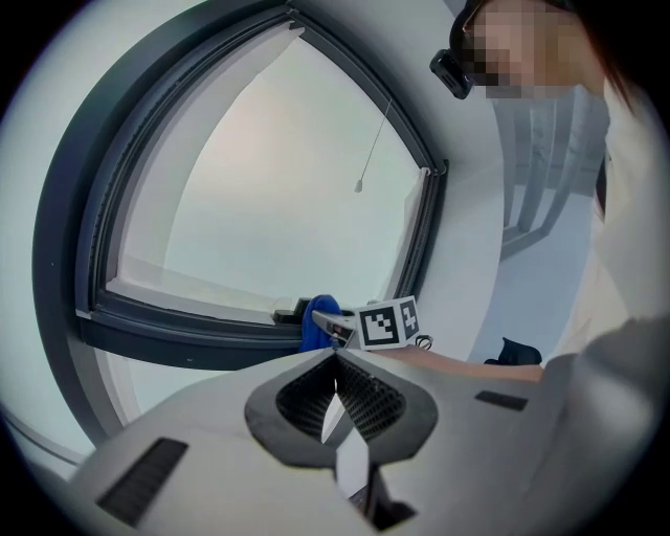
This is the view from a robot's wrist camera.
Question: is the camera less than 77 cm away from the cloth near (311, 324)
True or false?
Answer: true

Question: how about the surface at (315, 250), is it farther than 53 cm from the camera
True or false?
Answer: false

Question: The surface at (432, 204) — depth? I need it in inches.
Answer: ~22.7 in

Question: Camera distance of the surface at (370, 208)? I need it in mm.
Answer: ~462 mm

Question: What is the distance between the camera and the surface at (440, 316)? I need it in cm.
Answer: ~49.9 cm

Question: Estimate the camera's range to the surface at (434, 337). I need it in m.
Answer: ~0.489 m

